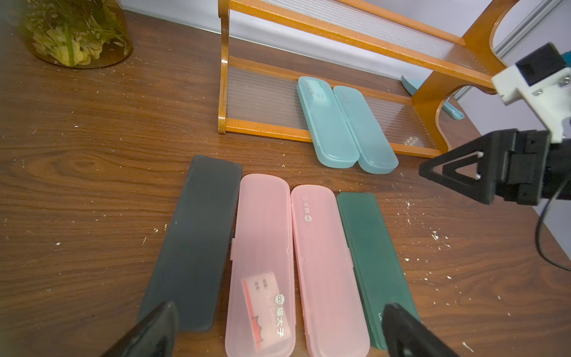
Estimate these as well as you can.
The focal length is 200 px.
Along the viewing direction, how far away is the black case located at (197, 235)?
=> Close to 22.5 cm.
Report the point-to-point distance between the black case located at (197, 235) and the surface at (379, 192).
=> Somewhere around 31.9 cm.
How far does the camera sit from the surface at (197, 32)?
=> Around 45.3 cm.
How far does the surface at (379, 192) lie from the point of view of this shot?
=> 37.8 cm or so.
what depth is the surface at (231, 115) at
=> It's about 34.6 cm away.
